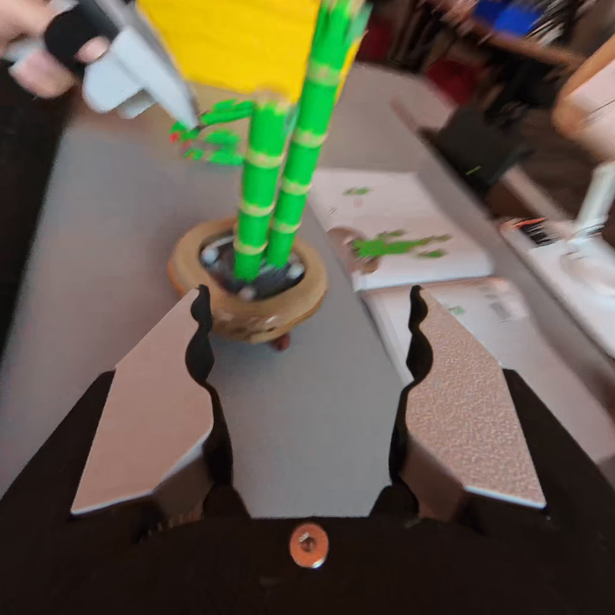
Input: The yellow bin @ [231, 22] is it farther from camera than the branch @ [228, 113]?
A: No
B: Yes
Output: B
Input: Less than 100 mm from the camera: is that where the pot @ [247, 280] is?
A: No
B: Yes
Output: A
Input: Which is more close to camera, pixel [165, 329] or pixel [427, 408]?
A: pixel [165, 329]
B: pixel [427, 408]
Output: B
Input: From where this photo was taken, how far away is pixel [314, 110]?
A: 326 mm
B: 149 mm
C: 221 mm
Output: B
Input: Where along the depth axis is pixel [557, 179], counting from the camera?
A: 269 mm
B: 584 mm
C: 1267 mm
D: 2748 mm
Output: D
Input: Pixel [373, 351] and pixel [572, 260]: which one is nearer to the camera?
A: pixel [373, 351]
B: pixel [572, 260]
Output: A
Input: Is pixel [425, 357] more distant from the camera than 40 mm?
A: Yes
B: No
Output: A
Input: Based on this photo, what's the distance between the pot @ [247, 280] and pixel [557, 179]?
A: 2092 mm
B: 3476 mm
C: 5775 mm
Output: B
